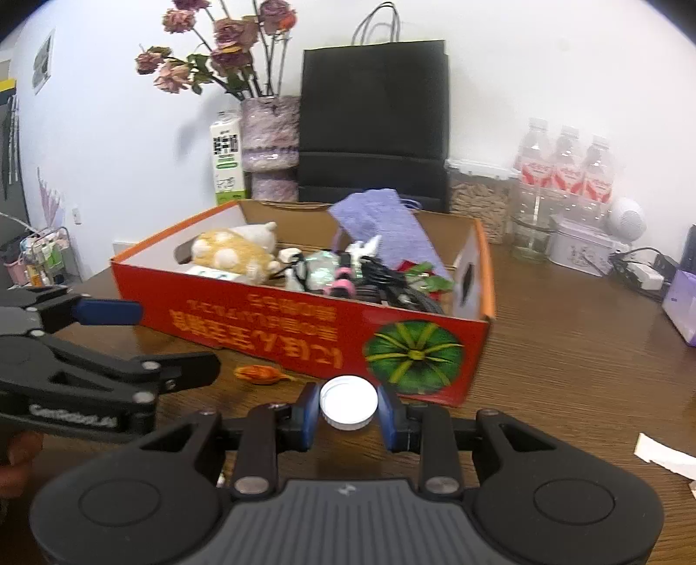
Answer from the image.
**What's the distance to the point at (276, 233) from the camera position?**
43.9 cm.

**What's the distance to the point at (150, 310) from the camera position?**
25.9 cm.

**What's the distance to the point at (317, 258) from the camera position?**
26.5 cm.

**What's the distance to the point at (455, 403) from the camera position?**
19.9 cm.

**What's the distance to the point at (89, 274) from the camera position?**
129.5 cm.

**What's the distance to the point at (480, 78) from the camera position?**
43.1 cm.

